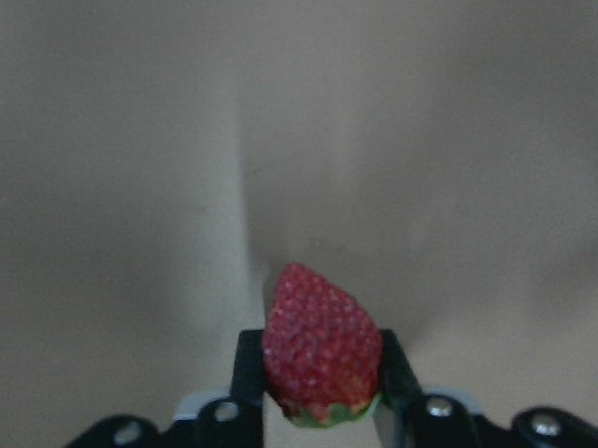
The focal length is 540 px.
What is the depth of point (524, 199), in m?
0.148
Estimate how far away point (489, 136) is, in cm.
14.5
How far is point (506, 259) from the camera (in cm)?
15.2
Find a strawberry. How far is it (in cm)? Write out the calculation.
Position in the image: (322, 343)
Edges: (262, 345), (380, 345)
Apparent size = 380 - 262 = 118 px
Real size: about 2.9 cm
Depth = focal length * real size / apparent size = 540 * 2.9 / 118 = 13.3 cm
